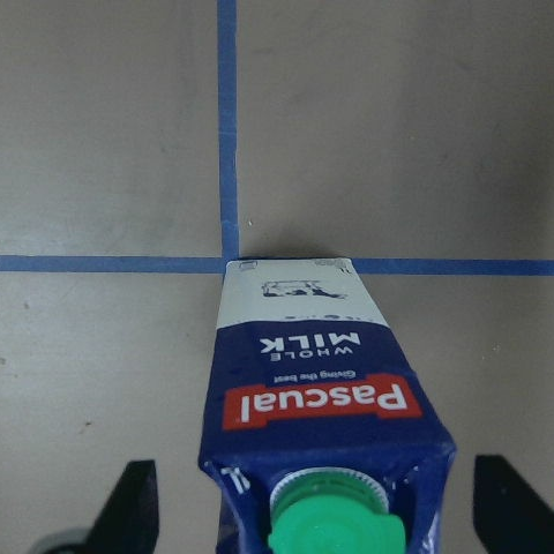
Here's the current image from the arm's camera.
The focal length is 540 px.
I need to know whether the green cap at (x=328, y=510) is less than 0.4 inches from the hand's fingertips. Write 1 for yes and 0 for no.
0
